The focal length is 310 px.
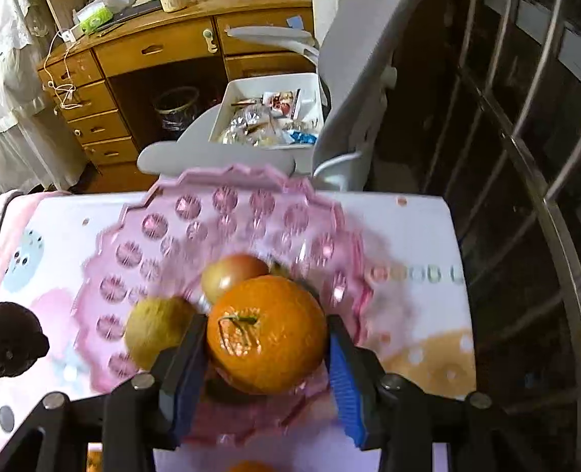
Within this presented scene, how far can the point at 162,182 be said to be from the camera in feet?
1.037

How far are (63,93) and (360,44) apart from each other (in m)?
1.240

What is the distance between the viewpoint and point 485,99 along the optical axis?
41.1 cm

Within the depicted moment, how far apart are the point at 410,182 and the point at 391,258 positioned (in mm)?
593

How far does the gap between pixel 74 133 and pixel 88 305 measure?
4.778ft

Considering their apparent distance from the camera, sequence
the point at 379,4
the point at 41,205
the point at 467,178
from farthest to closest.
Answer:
1. the point at 467,178
2. the point at 41,205
3. the point at 379,4

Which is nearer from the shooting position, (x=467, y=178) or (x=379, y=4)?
(x=379, y=4)

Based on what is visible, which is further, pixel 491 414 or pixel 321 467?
pixel 321 467

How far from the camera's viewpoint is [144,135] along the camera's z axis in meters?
1.279

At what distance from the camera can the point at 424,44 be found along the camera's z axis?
21.56 inches

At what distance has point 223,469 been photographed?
8.53 inches

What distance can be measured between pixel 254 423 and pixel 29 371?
316mm

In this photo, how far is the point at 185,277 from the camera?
0.327 meters

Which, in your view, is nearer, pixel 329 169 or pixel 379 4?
pixel 379 4

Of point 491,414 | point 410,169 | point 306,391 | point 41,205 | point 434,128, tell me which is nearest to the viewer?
point 491,414

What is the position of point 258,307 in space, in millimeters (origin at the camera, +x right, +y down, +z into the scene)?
(-10, 24, 100)

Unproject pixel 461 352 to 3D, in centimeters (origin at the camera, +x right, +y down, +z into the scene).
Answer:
(17.4, 11.5, 26.3)

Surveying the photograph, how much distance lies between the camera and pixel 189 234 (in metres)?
0.332

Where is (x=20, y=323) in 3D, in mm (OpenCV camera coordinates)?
(-183, 60, 146)

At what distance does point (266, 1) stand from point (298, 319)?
99.9cm

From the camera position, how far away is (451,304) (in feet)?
0.960

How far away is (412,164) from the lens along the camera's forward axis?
0.855 meters

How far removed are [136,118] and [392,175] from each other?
3.595 ft
